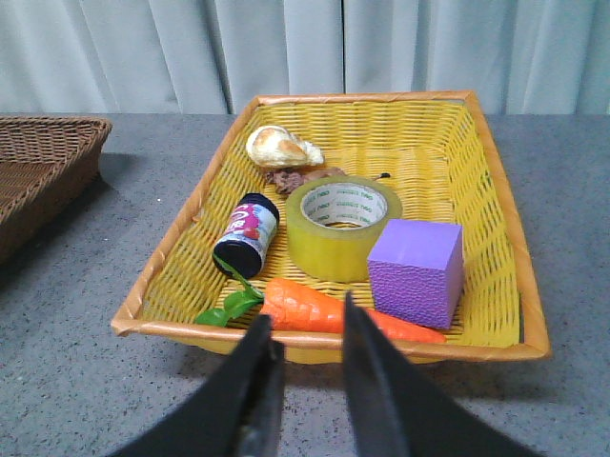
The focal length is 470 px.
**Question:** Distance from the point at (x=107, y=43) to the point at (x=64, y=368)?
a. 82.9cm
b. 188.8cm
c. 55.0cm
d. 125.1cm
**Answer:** c. 55.0cm

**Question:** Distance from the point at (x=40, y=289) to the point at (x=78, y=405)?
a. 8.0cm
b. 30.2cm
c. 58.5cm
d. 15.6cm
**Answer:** d. 15.6cm

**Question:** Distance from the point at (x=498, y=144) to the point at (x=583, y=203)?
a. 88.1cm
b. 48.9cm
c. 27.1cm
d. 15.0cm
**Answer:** d. 15.0cm

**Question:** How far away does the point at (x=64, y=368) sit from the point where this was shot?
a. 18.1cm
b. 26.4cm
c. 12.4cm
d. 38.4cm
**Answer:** d. 38.4cm

